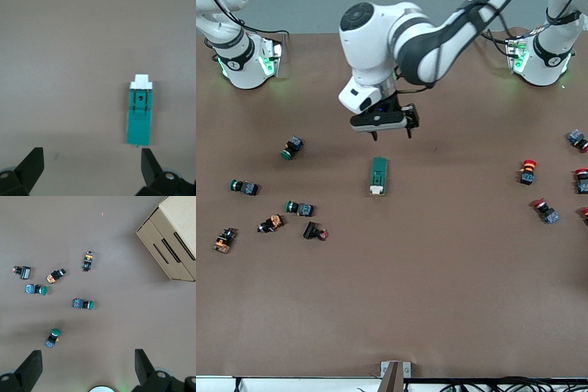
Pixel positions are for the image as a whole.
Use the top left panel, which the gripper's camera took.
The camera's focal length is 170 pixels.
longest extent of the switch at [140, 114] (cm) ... 13.5
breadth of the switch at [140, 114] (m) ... 0.043
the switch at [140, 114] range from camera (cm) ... 31.8
